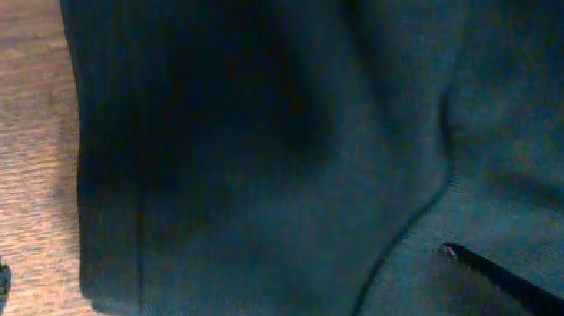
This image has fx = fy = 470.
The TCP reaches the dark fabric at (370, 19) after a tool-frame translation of 0.04 m to the right, 0.04 m up and 0.05 m forward.
